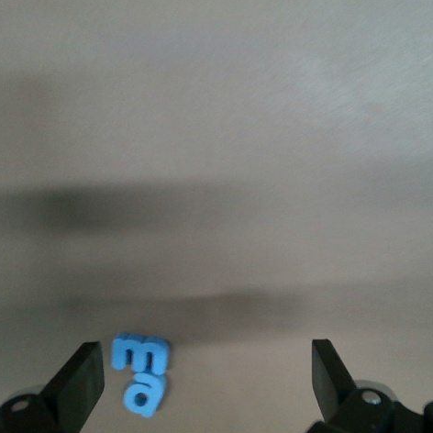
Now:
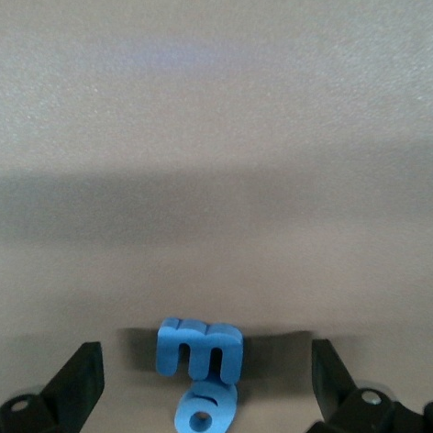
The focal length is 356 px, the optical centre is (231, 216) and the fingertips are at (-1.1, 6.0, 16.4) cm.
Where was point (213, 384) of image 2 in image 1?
[148, 375]
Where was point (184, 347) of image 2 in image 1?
[129, 351]
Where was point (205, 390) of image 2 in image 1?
[143, 378]
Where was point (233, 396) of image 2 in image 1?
[161, 382]
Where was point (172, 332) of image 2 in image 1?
[121, 342]
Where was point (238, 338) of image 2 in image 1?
[164, 347]
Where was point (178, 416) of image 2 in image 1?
[126, 396]
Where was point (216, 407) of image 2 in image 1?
[150, 390]
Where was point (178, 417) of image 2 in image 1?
[126, 397]
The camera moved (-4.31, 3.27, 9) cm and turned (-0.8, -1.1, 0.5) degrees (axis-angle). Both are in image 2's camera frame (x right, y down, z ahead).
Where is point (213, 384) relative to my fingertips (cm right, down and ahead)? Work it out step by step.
Match in image 1: (148, 375)
Lens distortion: small
Without the rotation = (148, 375) rotated by (0.8, 1.1, -0.5) degrees = (157, 369)
Disparity in x = 157 - 213 = -56 px
Pixels from centre = 157 - 231 = -74 px
Depth = (focal length · move right - pixels from centre · move ahead) / disparity = (356 · (-4.31) - (-74) · 9) / (-56) = (-1534.36 - (-666)) / (-56) = -868.36 / (-56) = 15.5 cm
Right of the camera = (x - centre x) · depth / focal length = (213 - 231) · 15.5 / 356 = -0.8 cm
Down from the camera = (y - centre y) · depth / focal length = (384 - 216) · 15.5 / 356 = 7.3 cm
From the fingertips = (right, down, depth) - fingertips = (-0.8, 7.3, 15.5) - (-1.1, 6.0, 16.4) = (0.3, 1.3, -0.9) cm
Between the fingers? maybe
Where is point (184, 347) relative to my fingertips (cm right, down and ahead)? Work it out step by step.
Match in image 1: (129, 351)
Lens distortion: small
Without the rotation = (129, 351) rotated by (0.8, 1.1, -0.5) degrees = (138, 345)
Disparity in x = 138 - 184 = -46 px
Pixels from centre = 138 - 231 = -93 px
Depth = (focal length · move right - pixels from centre · move ahead) / disparity = (356 · (-4.31) - (-93) · 9) / (-46) = (-1534.36 - (-837)) / (-46) = -697.36 / (-46) = 15.2 cm
Right of the camera = (x - centre x) · depth / focal length = (184 - 231) · 15.2 / 356 = -2.0 cm
Down from the camera = (y - centre y) · depth / focal length = (347 - 216) · 15.2 / 356 = 5.6 cm
From the fingertips = (right, down, depth) - fingertips = (-2.0, 5.6, 15.2) - (-1.1, 6.0, 16.4) = (-0.9, -0.4, -1.2) cm
Between the fingers? yes
